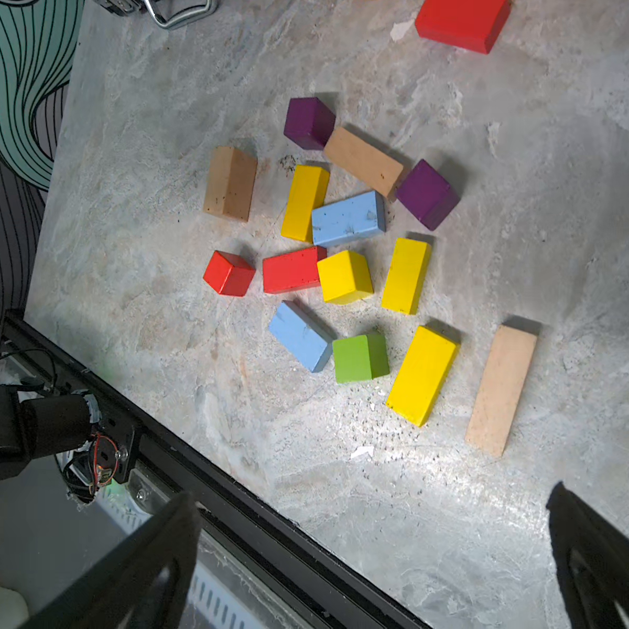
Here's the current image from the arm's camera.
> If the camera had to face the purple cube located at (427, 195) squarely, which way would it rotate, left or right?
right
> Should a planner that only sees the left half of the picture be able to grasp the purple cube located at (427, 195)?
no
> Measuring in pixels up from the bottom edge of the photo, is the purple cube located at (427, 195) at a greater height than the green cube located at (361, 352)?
yes
